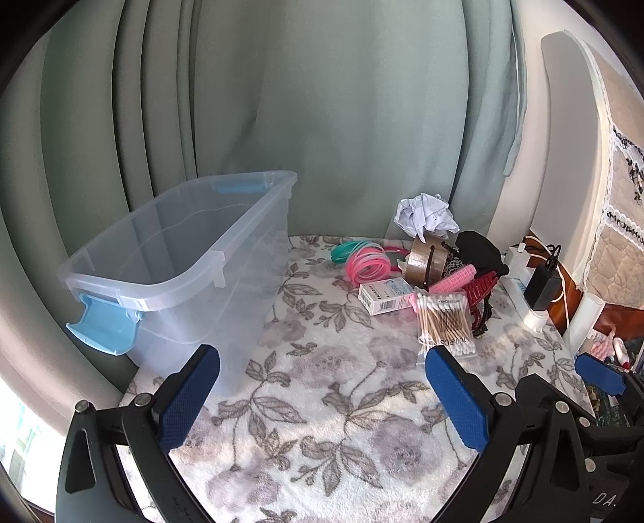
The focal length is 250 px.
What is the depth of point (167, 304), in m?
0.121
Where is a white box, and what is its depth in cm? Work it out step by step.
Pixel: (387, 296)
Opposite edges: (382, 280), (389, 312)
Size in pixels = √((389 - 382)² + (312 - 280)²) = 33 px
Physical size ≈ 4.7 cm
Distance = focal length × physical size / size in pixels = 250 × 4.7 / 33 = 35.6 cm
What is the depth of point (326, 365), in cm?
26.9
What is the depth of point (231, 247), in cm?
16.6
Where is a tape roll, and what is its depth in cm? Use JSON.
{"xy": [427, 260], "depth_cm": 33.5}
